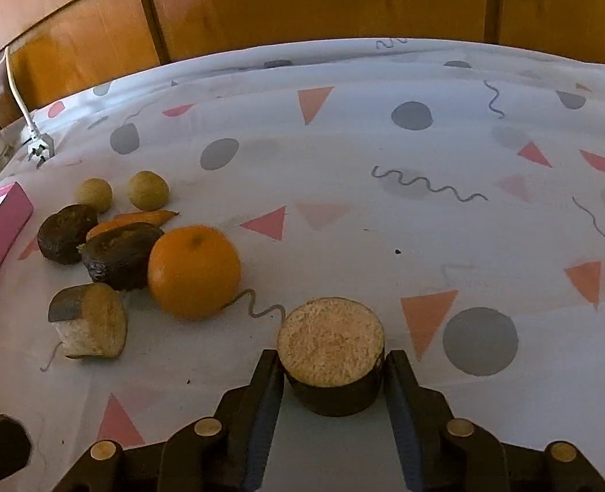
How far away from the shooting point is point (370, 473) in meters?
0.098

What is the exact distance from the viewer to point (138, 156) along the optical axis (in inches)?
10.39

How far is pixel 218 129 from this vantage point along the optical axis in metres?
0.257

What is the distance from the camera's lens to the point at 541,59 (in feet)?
0.962

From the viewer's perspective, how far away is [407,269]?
0.509 ft

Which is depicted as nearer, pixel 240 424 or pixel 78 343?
pixel 240 424

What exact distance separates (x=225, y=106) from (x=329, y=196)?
0.123m

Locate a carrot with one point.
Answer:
(130, 218)

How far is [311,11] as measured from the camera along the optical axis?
0.328m

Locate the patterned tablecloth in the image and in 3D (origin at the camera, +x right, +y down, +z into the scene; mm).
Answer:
[456,220], at (79, -14, 171)

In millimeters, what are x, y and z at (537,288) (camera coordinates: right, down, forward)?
(106, 18, 134)

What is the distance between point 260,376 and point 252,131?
7.75 inches

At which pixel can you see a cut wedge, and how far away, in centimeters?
(89, 327), 12.7 centimeters

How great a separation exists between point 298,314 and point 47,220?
0.188 meters

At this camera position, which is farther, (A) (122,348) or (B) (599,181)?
(B) (599,181)

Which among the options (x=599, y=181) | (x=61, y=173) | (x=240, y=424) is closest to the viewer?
(x=240, y=424)

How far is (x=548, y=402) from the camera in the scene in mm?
99

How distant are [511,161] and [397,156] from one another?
77mm

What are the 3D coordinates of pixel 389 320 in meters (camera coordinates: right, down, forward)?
(0.035, 0.030, 0.139)

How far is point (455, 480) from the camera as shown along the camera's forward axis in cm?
5.8
